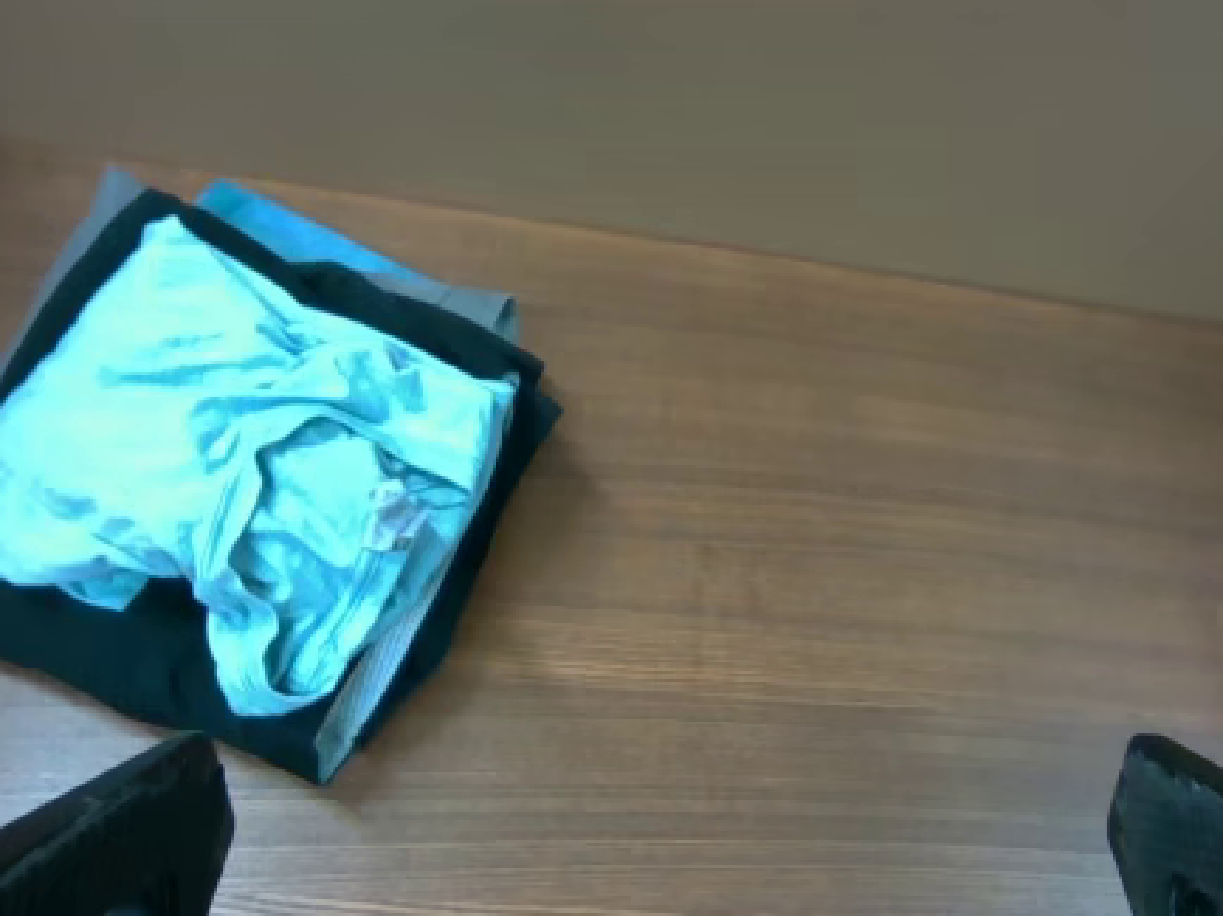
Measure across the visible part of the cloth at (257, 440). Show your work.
Physical size ≈ 24.5 cm
Edge pixels: (141, 721), (330, 265)
Size in the image = √((330 − 141)² + (721 − 265)²) = 494 px
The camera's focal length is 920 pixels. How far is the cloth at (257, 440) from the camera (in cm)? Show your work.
Distance from the camera = focal length × physical size / size in the image = 920 × 24.5 / 494 = 45.6 cm
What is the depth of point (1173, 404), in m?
0.759
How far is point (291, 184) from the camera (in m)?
0.690
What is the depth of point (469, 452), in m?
0.456
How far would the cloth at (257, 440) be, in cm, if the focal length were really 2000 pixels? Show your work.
Distance from the camera = focal length × physical size / size in the image = 2000 × 24.5 / 494 = 99.2 cm
